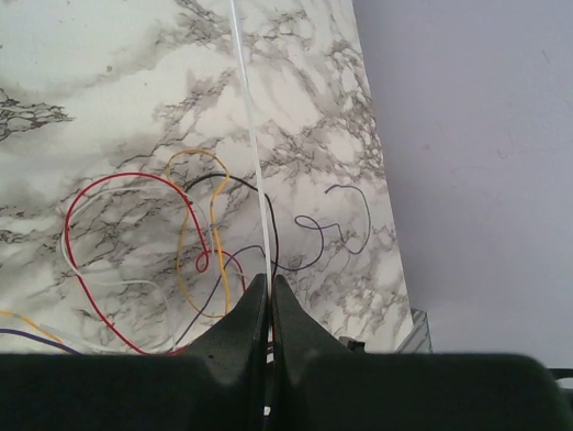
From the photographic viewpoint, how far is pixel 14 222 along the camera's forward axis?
260 millimetres

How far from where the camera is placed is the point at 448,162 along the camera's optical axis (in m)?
0.78

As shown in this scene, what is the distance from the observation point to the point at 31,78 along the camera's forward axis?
27.9cm

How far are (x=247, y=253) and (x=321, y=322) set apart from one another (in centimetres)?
15.9

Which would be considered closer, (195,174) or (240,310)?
(240,310)

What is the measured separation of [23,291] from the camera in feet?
0.85

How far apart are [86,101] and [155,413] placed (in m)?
0.33

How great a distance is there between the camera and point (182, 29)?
39.9 cm

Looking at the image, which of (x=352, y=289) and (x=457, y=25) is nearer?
(x=352, y=289)

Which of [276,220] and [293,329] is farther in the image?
[276,220]

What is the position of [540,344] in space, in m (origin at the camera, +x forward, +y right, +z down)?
(0.752, 0.445, 0.226)

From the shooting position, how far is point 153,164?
0.35 meters

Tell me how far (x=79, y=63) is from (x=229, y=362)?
305mm

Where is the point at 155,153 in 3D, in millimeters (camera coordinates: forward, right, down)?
(355, -109, -51)

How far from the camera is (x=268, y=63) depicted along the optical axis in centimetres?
50.7

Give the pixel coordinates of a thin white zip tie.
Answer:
[248, 94]

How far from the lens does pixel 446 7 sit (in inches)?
28.99

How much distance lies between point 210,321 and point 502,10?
0.67m
